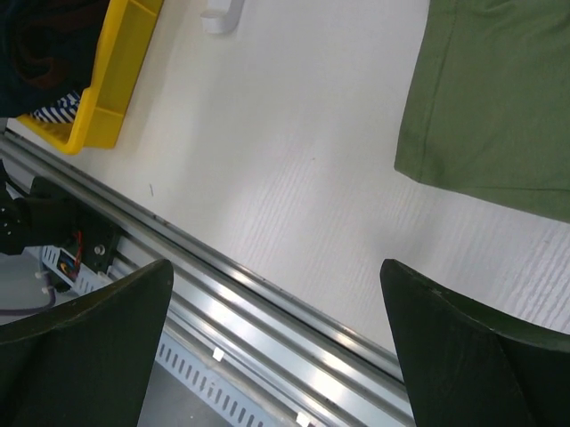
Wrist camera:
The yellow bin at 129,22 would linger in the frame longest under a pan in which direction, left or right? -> Left
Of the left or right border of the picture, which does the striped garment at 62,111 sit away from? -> Right
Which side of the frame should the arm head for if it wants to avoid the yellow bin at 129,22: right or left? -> Right
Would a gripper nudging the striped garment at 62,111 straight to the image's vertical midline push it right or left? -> Right
